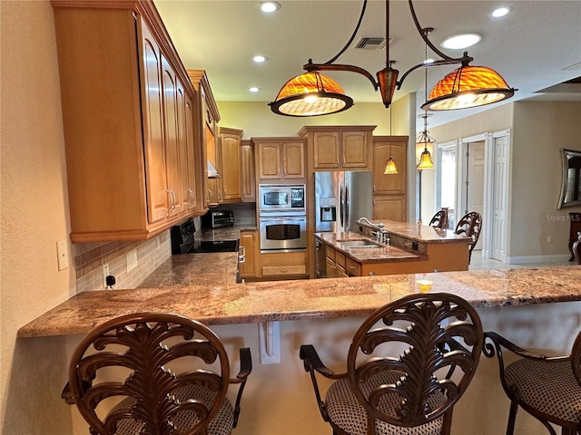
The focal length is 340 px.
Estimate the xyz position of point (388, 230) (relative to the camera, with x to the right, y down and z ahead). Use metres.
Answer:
(1.07, 0.14, 3.72)

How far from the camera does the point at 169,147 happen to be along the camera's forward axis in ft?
5.95

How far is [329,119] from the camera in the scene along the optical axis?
18.6 feet

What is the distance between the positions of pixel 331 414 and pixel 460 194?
23.8ft

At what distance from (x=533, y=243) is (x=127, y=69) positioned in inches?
272

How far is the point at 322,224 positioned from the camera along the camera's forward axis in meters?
5.12

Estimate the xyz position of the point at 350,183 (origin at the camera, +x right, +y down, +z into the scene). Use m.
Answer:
(0.90, -0.51, 5.06)

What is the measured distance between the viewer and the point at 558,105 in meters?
5.88

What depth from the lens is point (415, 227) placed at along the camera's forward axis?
3963 millimetres

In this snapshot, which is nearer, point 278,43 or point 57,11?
point 57,11

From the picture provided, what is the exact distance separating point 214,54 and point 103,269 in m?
2.81

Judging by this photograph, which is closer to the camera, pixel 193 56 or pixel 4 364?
pixel 4 364

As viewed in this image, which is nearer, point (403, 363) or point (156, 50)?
point (403, 363)

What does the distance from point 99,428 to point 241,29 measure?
311 cm

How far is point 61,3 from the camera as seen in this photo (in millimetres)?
1278

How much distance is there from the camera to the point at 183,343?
88 centimetres

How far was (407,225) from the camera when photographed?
13.7 ft

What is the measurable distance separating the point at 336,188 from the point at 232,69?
2183 millimetres

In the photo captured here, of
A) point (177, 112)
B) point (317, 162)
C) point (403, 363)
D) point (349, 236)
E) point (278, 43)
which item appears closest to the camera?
point (403, 363)

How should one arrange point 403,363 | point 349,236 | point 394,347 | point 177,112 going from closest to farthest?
point 403,363 → point 394,347 → point 177,112 → point 349,236

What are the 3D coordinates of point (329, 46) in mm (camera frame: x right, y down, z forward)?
(405, -1755, 3475)

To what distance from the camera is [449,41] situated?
11.1 feet

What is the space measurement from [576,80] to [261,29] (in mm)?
5271
